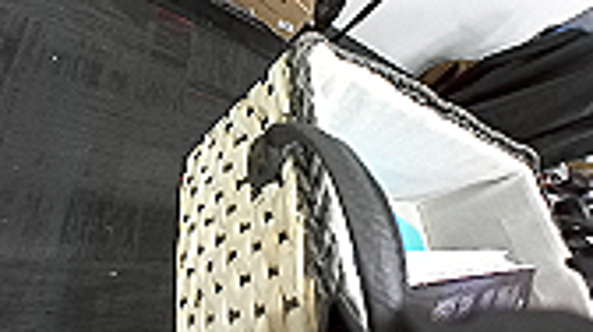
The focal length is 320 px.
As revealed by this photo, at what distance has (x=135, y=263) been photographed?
2.607 feet

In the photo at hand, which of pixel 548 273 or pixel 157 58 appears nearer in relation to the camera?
pixel 548 273

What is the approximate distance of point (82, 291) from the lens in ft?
2.33

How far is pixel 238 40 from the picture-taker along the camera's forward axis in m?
1.31

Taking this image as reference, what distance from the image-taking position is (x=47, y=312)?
25.96 inches

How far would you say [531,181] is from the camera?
41.3 centimetres

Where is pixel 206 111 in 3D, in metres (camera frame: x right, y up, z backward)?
(-0.296, 0.219, -1.089)

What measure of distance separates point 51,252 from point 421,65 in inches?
77.65

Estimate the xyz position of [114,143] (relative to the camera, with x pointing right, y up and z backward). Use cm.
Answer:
(-48.6, 8.7, -86.3)

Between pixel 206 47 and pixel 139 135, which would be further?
pixel 206 47

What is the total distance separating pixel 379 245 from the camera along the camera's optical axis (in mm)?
85

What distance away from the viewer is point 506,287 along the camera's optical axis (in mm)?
353

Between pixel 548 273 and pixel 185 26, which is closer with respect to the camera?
pixel 548 273

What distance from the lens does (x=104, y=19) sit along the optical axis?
967mm

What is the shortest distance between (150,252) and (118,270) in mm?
83

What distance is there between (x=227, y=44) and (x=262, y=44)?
196mm

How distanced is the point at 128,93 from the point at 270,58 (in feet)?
2.16
